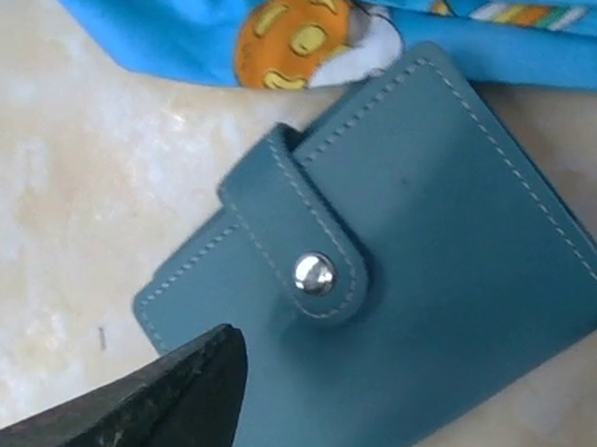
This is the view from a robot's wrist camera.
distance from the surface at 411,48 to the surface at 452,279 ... 5.0 cm
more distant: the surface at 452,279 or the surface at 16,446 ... the surface at 452,279
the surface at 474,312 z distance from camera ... 13.8 cm
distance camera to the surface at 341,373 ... 15.5 cm
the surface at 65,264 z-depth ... 21.7 cm
